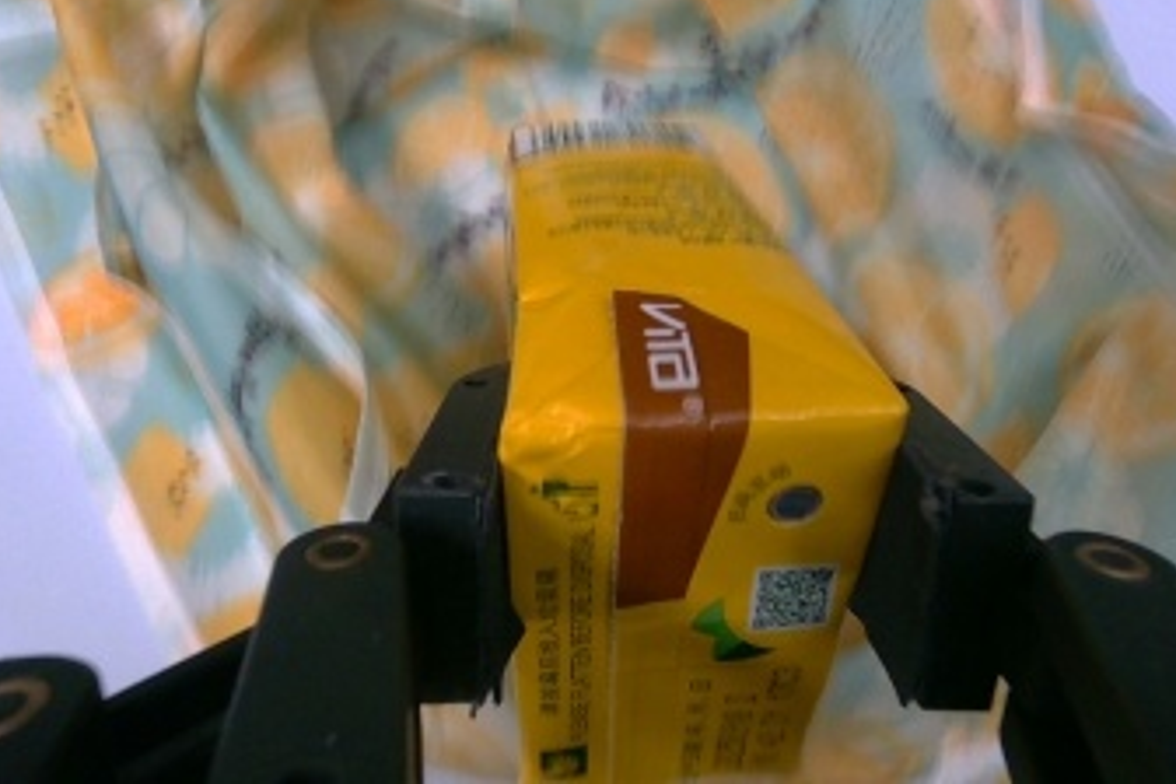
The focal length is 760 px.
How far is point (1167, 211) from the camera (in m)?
0.173
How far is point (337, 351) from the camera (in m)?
0.144
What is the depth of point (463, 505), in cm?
7.1
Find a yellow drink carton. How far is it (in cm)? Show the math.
Location: (708, 411)
Endpoints: (502, 451), (890, 451)
Apparent span = 890 - 502 = 388 px
Actual span ≈ 4.1 cm
Depth = focal length · actual span / apparent span = 760 · 4.1 / 388 = 8.0 cm
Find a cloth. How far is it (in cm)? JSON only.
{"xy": [232, 110], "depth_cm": 15.9}
